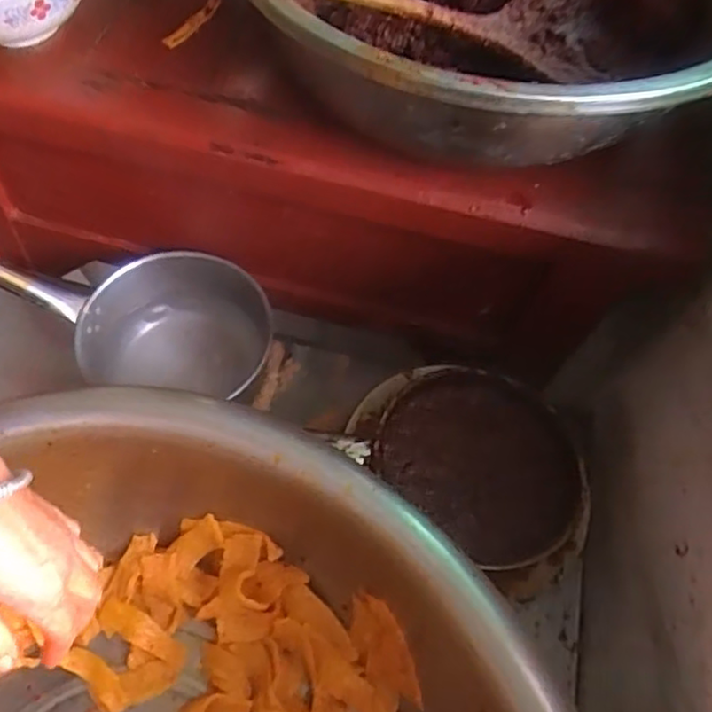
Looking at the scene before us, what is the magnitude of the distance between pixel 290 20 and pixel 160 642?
1.446ft

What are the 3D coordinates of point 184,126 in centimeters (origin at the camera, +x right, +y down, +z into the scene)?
(-12.7, -17.0, 46.4)

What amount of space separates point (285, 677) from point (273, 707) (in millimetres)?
21

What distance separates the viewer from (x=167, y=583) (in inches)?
20.11

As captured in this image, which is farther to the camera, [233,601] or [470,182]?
[233,601]

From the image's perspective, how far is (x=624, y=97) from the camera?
338 millimetres

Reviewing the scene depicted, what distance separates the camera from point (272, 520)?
49.2 cm

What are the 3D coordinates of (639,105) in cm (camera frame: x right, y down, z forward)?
(13.4, -12.3, 34.3)

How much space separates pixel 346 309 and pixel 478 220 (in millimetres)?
183

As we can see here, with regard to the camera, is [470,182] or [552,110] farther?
[470,182]

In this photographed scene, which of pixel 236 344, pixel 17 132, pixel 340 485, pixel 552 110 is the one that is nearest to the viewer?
pixel 552 110

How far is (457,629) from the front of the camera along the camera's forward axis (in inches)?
16.14

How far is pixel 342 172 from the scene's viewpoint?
0.460 m

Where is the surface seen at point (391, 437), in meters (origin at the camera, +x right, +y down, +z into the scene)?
(0.024, 0.065, 0.563)

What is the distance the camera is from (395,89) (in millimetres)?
340

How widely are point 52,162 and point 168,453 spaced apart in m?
0.266

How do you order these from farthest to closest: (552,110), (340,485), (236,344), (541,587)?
1. (236,344)
2. (541,587)
3. (340,485)
4. (552,110)

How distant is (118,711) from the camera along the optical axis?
0.483m

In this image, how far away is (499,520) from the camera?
544mm

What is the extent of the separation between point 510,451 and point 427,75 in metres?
0.314

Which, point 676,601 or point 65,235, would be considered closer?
point 676,601

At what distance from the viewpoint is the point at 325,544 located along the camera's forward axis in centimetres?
48.0

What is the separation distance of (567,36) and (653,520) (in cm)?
33.1
